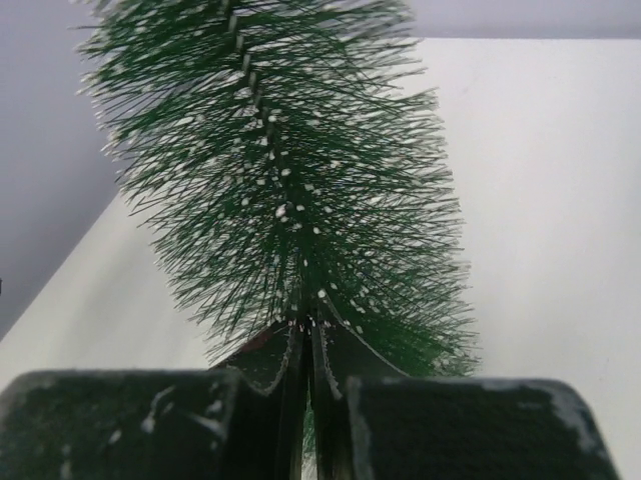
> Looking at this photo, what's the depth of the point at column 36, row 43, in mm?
504 mm.
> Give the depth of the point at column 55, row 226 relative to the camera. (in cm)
57.6 cm.
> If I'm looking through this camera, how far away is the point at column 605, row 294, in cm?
31.9 cm.
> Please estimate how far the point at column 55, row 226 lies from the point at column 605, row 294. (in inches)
26.8 in.
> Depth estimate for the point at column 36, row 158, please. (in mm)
534 mm.
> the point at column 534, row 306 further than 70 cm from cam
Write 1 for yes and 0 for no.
0
